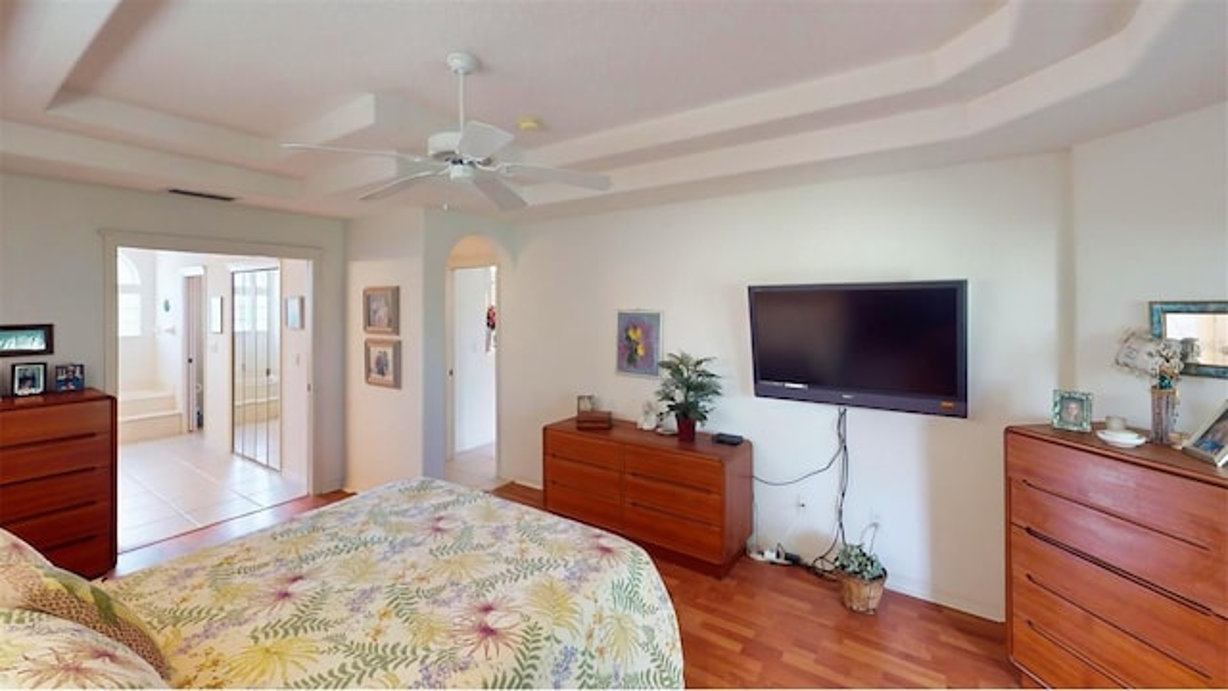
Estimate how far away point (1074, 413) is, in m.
2.151
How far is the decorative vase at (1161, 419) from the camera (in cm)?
196.4
